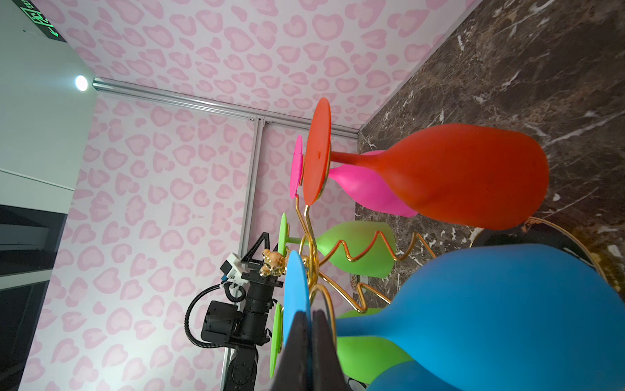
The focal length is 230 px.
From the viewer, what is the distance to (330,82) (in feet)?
2.318

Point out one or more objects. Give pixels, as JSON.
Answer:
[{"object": "green exit sign", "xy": [40, 22]}]

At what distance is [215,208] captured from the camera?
32.00 inches

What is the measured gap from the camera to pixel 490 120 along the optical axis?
373mm

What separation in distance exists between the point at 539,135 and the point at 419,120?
0.874 feet

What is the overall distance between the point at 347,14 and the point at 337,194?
0.564 m

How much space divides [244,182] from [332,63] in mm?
479

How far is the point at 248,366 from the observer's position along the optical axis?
1.468 ft

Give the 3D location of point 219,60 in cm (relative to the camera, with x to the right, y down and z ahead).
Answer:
(-27.2, -36.7, 66.2)

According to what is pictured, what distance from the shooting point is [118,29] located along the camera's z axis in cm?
58.5

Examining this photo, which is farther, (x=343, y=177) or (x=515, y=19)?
(x=515, y=19)

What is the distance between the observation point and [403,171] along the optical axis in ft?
0.576

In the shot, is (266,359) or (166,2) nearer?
(166,2)

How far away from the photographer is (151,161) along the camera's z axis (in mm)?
791

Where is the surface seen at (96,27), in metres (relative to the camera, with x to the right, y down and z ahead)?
(-0.566, -0.413, 0.586)

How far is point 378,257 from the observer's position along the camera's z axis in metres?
0.335

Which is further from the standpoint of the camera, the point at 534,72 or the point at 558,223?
the point at 534,72

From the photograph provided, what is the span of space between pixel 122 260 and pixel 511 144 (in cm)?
96.5
